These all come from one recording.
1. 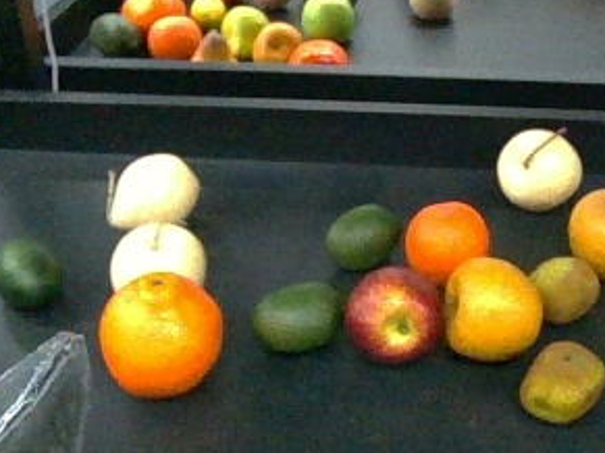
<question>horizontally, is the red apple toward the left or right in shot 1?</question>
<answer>Right.</answer>
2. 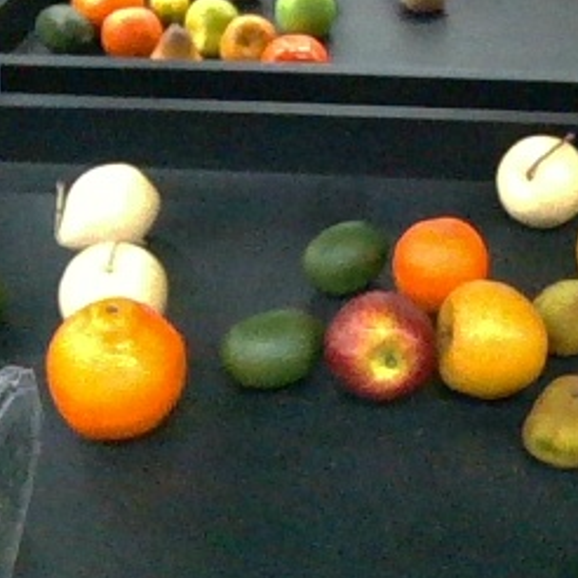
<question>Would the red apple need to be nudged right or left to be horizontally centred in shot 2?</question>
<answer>Left.</answer>
